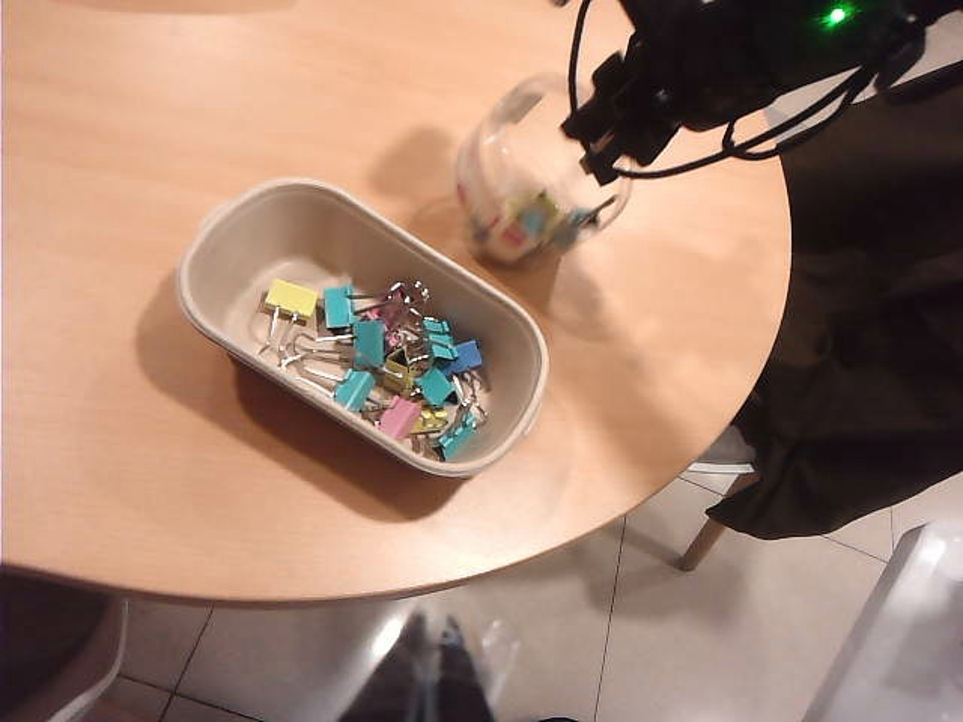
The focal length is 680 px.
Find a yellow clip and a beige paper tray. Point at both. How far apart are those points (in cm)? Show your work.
Yellow clip: at (295, 300), depth ≈ 37.7 cm
Beige paper tray: at (292, 229), depth ≈ 38.2 cm
Offset across the image ≈ 4.0 cm
Depth offset = 38.2 − 37.7 = 0.5 cm
Total distance = √(offset across the image² + depth offset²) = √(4.0² + 0.5²) = 4.0 cm
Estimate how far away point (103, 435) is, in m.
0.327
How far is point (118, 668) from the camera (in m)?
0.499
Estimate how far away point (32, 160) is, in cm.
38.0
